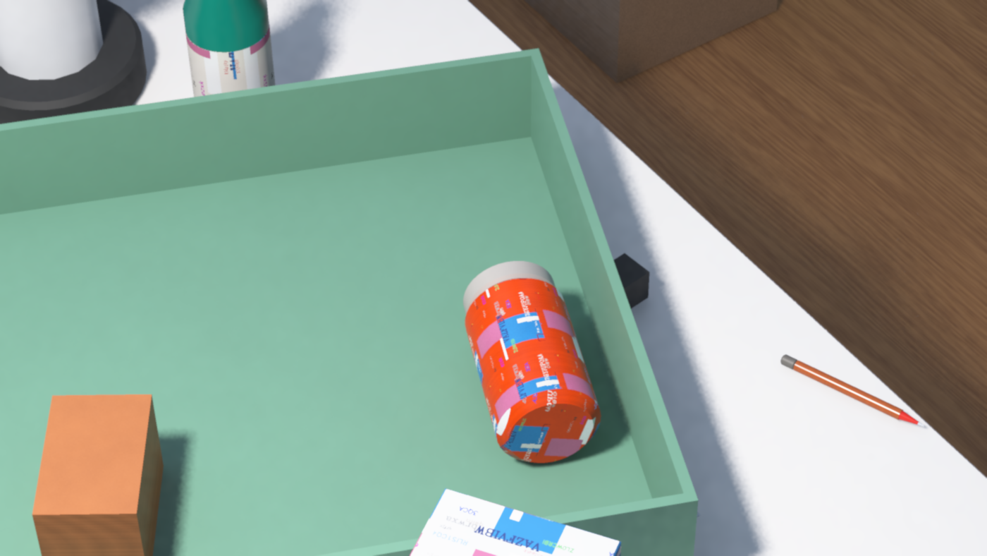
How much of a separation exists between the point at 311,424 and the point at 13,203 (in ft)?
0.925

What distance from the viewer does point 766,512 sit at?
137.7 centimetres

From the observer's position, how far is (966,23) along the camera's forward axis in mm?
2692

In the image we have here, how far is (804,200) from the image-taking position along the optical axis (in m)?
2.483

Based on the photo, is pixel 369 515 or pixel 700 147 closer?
pixel 369 515

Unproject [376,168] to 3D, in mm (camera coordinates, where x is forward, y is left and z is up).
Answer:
(1588, 80, 74)

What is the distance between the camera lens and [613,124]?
8.438 ft

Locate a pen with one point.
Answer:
(847, 389)

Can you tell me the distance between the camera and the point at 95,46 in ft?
5.314

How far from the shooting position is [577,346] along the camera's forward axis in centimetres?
140.5

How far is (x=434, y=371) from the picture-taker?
145.5 cm

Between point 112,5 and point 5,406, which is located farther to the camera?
point 112,5

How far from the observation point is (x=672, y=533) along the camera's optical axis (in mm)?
1303

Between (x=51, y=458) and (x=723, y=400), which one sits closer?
(x=51, y=458)

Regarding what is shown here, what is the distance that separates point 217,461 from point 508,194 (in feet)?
0.961

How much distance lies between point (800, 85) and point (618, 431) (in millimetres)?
1266

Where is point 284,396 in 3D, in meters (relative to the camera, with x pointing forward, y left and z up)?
(1.441, 0.129, -0.073)

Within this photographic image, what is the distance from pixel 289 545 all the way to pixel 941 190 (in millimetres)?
1305
